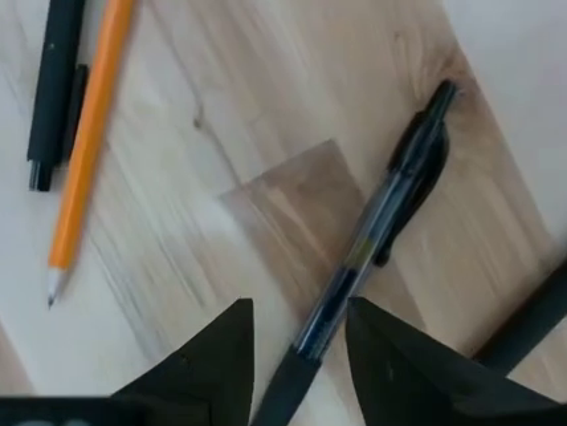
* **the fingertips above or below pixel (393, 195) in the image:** below
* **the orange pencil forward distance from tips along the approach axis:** 41 millimeters
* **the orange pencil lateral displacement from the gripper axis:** 67 millimeters left
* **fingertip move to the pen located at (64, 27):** 72 millimeters left, 73 millimeters up, 49 millimeters forward
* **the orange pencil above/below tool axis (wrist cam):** 35 millimeters up
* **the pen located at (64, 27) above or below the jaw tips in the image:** above
